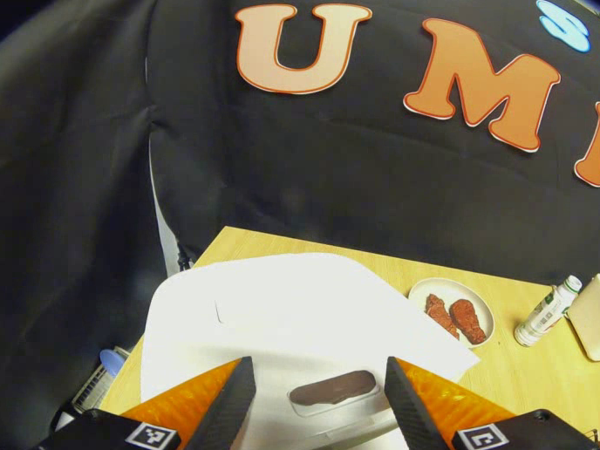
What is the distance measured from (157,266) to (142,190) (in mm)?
346

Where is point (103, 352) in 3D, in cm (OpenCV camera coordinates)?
(-73.6, 49.3, 72.6)

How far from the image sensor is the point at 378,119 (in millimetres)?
536

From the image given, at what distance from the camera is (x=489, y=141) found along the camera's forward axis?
0.489 meters

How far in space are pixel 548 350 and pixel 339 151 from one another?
0.745 metres

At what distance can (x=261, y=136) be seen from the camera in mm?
649

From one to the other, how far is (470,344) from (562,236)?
1.736 feet

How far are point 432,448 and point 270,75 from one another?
2.320ft

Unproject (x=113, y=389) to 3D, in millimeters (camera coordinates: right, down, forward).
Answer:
(-306, 279, 292)

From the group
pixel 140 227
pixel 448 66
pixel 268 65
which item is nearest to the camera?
pixel 448 66

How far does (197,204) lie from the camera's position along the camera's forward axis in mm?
865

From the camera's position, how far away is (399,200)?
62.5 centimetres

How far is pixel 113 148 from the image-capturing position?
2.016ft

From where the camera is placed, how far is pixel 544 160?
0.465 metres

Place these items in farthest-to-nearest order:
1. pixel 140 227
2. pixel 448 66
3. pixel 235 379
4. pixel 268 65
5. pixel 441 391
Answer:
pixel 140 227 > pixel 268 65 > pixel 448 66 > pixel 235 379 > pixel 441 391

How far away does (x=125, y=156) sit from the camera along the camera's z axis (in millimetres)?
668

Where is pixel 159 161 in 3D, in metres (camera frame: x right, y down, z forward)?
(-0.444, -0.234, 0.782)

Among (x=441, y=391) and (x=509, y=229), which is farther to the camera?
(x=509, y=229)

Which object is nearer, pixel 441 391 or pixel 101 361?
pixel 441 391

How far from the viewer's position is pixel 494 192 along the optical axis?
551 mm

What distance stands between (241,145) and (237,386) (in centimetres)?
66.5

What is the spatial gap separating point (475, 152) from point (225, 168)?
25.94 inches

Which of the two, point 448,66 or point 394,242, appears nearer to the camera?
point 448,66
